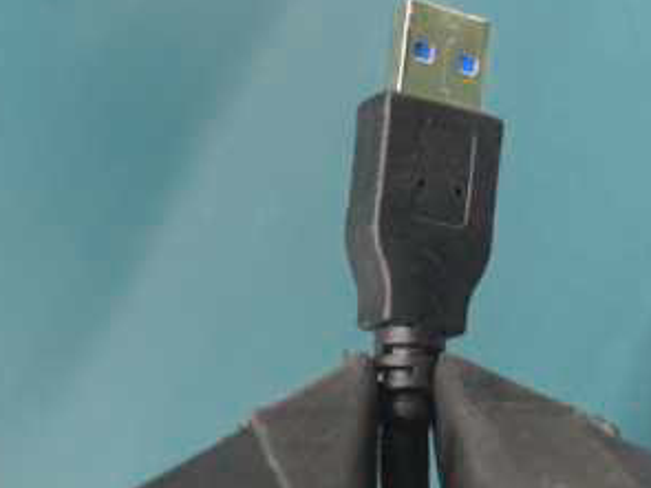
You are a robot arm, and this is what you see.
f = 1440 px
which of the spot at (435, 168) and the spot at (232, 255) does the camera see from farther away I think the spot at (232, 255).
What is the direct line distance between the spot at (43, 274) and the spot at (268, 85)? 5.2 cm
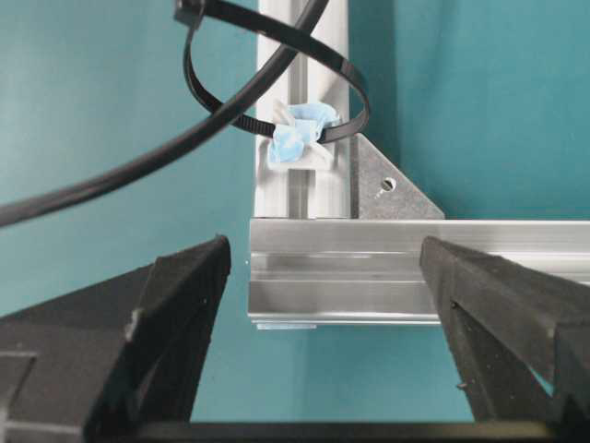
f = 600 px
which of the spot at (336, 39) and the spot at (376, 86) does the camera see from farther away I think the spot at (376, 86).
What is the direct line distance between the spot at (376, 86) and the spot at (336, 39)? 3.5 cm
